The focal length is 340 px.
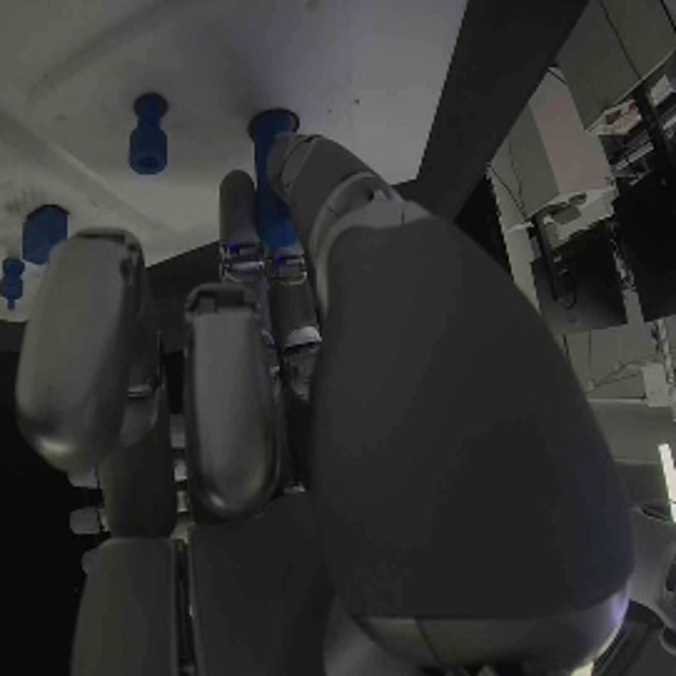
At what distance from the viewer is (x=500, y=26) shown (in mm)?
108

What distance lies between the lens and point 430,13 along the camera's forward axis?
3.85 inches

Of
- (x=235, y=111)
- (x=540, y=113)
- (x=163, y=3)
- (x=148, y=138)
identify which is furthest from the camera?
(x=540, y=113)

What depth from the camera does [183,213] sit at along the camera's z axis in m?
0.177

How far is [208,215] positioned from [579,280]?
1504 millimetres

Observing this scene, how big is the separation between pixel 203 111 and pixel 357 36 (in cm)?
6.3

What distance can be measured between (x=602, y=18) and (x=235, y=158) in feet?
3.478

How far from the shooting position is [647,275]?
0.747 metres

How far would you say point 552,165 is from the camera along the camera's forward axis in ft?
3.650

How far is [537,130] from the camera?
1110 millimetres

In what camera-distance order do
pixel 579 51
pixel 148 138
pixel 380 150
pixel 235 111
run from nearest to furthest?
1. pixel 148 138
2. pixel 235 111
3. pixel 380 150
4. pixel 579 51

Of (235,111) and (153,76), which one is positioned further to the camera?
(235,111)

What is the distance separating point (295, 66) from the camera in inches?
4.11

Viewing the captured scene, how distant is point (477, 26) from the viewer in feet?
0.349

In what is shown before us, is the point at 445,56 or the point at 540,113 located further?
the point at 540,113

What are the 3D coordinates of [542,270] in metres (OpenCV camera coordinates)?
(0.916, -0.224, 1.316)

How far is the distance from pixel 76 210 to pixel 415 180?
8.70 inches

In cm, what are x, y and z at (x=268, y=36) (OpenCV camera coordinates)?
(-2.4, -7.7, 8.9)

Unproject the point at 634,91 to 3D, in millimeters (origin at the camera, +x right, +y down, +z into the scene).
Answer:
(777, -496, 557)

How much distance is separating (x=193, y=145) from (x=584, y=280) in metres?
1.529

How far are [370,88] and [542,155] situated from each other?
54.52 inches

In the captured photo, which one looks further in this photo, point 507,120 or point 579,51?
point 579,51

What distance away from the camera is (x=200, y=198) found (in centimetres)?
16.9
